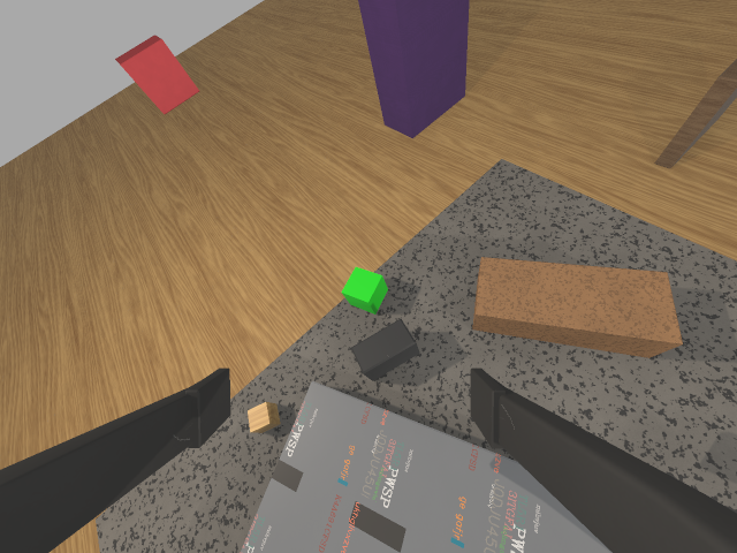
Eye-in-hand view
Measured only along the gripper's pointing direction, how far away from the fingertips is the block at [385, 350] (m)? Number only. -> 0.090
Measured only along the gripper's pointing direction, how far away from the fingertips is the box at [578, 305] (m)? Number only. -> 0.072
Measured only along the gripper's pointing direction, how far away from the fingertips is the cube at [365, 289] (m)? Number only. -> 0.127
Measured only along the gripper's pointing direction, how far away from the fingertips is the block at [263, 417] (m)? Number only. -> 0.101
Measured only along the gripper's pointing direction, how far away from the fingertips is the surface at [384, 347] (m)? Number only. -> 0.091
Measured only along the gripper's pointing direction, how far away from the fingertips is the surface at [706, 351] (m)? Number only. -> 0.072
